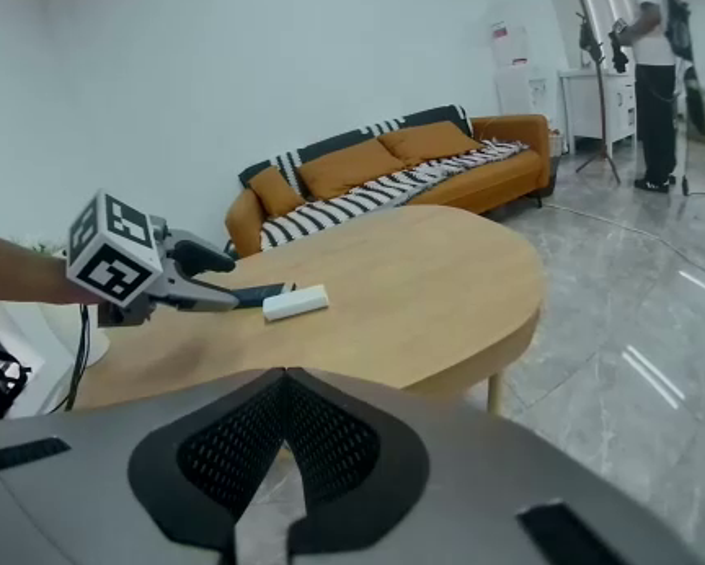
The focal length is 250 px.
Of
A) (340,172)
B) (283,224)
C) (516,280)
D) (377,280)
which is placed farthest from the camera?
(340,172)

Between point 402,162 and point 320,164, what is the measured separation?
42.9 cm

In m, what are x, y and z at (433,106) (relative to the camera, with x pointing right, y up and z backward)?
(0.600, 1.134, -1.422)

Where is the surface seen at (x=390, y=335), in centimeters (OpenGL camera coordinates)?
(5.0, -6.8, -32.7)

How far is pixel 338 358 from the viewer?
31.3 cm

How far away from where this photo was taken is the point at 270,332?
374 millimetres

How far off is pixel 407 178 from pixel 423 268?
81.3 cm

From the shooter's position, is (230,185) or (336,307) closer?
(336,307)

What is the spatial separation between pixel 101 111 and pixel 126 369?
5.272ft

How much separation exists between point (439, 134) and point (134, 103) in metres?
1.82

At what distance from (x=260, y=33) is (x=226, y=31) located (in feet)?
0.66

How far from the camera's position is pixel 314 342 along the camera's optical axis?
1.123 feet

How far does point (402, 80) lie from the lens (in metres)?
1.28

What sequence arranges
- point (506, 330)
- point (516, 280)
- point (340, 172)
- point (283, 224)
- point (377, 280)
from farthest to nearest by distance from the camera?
1. point (340, 172)
2. point (283, 224)
3. point (377, 280)
4. point (516, 280)
5. point (506, 330)

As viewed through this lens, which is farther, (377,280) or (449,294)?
(377,280)

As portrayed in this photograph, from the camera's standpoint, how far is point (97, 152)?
83.2cm

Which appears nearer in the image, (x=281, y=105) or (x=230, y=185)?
(x=281, y=105)

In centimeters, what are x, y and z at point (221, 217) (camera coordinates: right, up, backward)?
(-81.7, 39.7, -135.6)

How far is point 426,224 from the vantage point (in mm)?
553

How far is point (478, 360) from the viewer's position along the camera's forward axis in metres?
0.30

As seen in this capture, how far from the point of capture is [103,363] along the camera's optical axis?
13.79 inches

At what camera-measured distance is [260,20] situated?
852 mm

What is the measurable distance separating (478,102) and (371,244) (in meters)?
1.78
